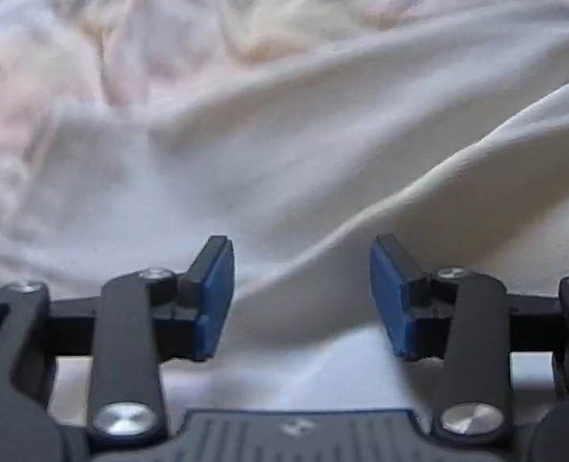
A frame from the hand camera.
Q1. Depth reading at point <566, 440> (meters)? Leave out the unit.
A1. 0.056

Q2. How far from the camera would you say point <500, 342> is (meters)? Leave out the unit.
A2. 0.077

Q3. Which is closer to where the photo was taken from, point <22, 103> or point <5, 28>?
A3. point <22, 103>

